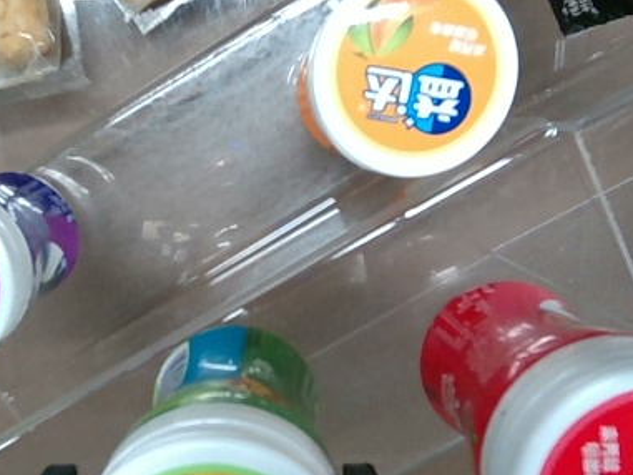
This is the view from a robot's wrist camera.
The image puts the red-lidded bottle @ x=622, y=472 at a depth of 0.125 m.
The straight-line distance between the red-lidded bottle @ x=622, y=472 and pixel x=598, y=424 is 0.011 m.
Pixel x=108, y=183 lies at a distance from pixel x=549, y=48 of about 0.235 m.
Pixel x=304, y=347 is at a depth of 0.354 m.
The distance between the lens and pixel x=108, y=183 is 0.329 m.
